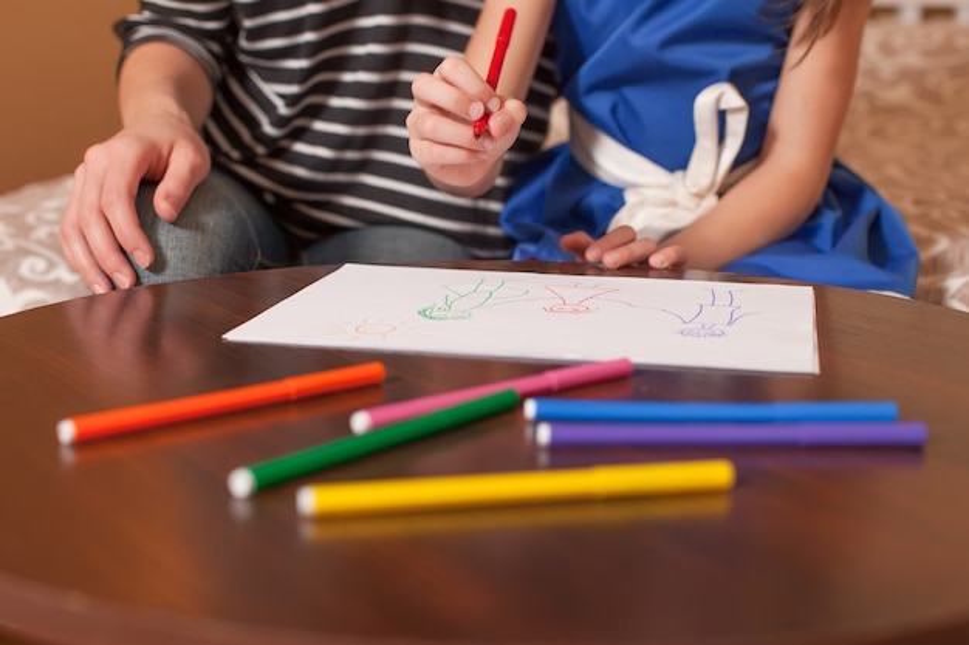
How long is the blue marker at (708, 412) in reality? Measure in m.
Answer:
I'd put the blue marker at (708, 412) at 0.154 meters.
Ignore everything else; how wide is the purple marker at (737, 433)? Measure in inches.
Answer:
Close to 0.3 inches.
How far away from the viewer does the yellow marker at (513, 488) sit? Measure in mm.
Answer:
Maybe 658 millimeters.
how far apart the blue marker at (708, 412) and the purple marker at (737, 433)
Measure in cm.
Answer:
2.0 centimeters or so.
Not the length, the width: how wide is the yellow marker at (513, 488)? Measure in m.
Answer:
Probably around 0.012 meters.
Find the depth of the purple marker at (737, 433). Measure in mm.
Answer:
It's roughly 719 millimeters from the lens.
